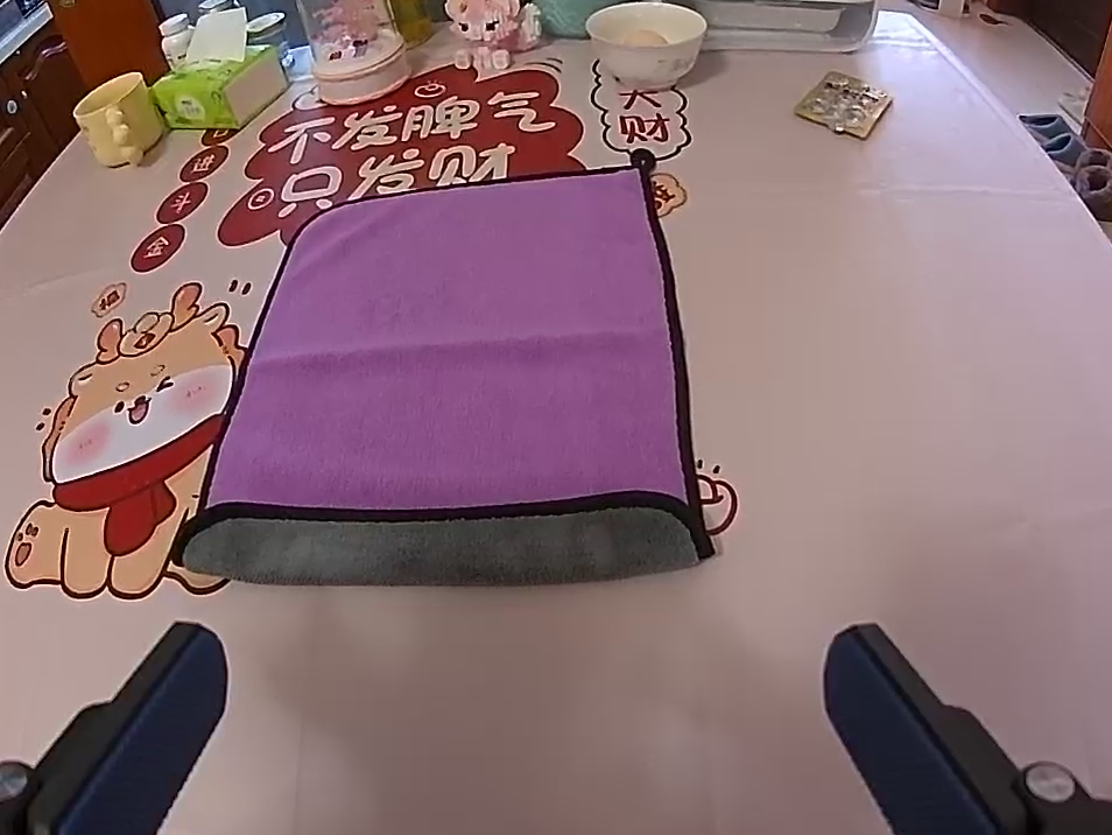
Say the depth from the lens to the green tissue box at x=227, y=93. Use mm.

659 mm, roughly.

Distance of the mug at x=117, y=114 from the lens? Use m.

The mug at x=117, y=114 sits about 0.633 m away.

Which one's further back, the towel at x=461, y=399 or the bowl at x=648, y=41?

That would be the bowl.

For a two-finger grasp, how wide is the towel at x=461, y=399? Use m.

Just about 0.296 m.

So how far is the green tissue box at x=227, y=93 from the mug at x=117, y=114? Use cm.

Best guess: 13.0 cm.

